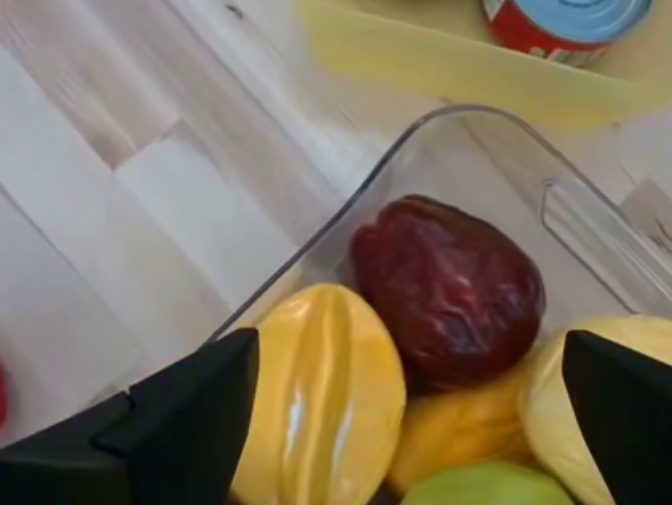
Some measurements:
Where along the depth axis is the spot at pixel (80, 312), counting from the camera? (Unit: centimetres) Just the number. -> 25.3
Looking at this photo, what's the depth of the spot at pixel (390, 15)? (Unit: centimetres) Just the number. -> 28.5
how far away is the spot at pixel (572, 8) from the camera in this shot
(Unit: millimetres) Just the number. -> 256
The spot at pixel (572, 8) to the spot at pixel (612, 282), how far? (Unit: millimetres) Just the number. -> 143
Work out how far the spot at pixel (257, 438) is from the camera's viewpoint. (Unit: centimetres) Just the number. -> 19.5
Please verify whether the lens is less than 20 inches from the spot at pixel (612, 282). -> Yes.
